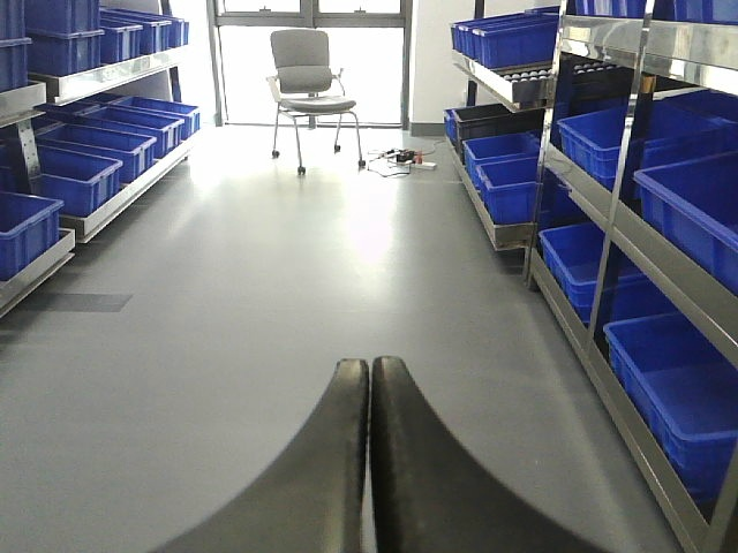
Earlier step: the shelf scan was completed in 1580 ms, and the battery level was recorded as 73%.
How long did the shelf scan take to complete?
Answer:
1580 ms
Compute the depth of the spot at (38, 384) in camera coordinates.
Answer:
Around 1.70 metres
Roughly how much farther back than the spot near (521, 78) is the spot at (299, 191)?
Answer:
Around 1.23 metres
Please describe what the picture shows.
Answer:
The picture shows an aisle with a smooth grey floor between metal shelves of plastic bins, with an empty chair in front of a bright window at the far end and dark gripper jaws in the foreground.
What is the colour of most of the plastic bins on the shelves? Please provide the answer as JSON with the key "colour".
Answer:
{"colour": "blue"}
which one is more distant the spot at (98, 307) or the gray wheeled office chair near (302, 69)
Answer:
The gray wheeled office chair near (302, 69)
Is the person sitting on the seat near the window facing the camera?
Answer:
No one is sitting there; the seat is empty.
